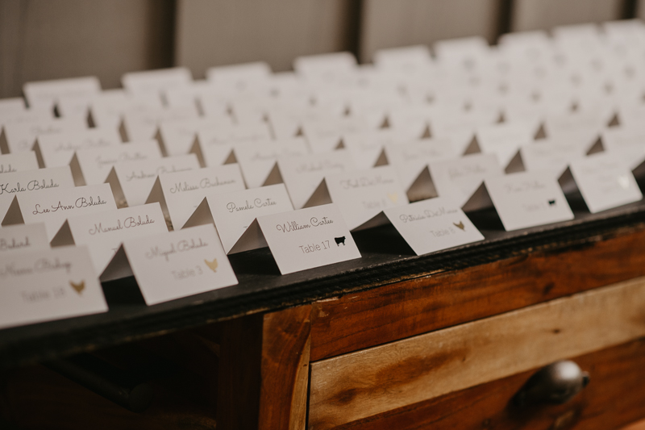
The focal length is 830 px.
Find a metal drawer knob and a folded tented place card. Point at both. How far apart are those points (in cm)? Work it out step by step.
Metal drawer knob: pixel (552, 385), depth ≈ 91.7 cm
Folded tented place card: pixel (176, 263), depth ≈ 67.6 cm
Difference in the image plane ≈ 40.3 cm
Depth difference = 91.7 - 67.6 = 24.1 cm
Straight-line distance = √(difference in the image plane² + depth difference²) = √(40.3² + 24.1²) = 47.0 cm
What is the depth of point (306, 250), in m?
0.739
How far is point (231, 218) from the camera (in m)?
0.745
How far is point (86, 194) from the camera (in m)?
0.732
